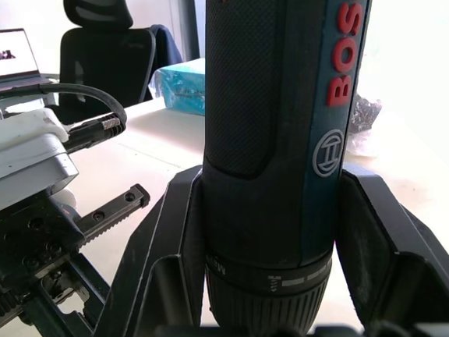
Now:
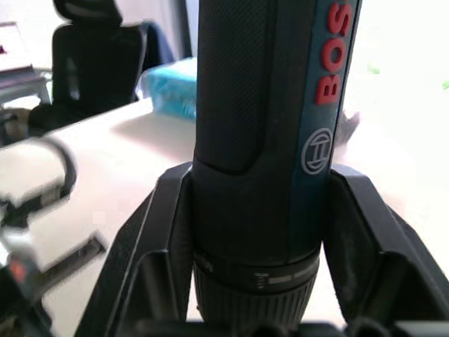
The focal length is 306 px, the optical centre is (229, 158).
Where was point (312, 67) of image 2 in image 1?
on the gripper
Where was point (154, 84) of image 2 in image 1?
[168, 81]
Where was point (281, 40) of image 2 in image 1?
on the gripper
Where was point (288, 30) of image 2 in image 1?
on the gripper
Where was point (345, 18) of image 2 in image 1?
on the gripper
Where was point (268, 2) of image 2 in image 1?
on the gripper
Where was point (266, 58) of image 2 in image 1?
on the gripper
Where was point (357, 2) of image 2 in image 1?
on the gripper
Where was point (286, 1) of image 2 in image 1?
on the gripper
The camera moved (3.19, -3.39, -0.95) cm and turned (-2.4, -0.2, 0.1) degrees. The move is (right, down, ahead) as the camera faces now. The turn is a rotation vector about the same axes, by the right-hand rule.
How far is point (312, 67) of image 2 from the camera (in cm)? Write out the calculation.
In image 1: it moves with the camera, so can't triangulate
Depth by eye ≈ 6.1 cm
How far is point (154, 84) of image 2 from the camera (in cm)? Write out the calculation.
In image 1: (168, 81)
Lens distortion: small
Without the rotation = (168, 81) rotated by (2.4, 0.2, -0.1) degrees = (168, 67)
Shift in y = 67 − 84 = -17 px
Pixels from centre = 67 − 158 = -91 px
Depth = (focal length × move down − pixels from centre × move ahead) / shift = (306 × (-3.39) − (-91) × (-0.95)) / (-17) = (-1037.34 − 86.45) / (-17) = -1123.79 / (-17) = 66.1 cm
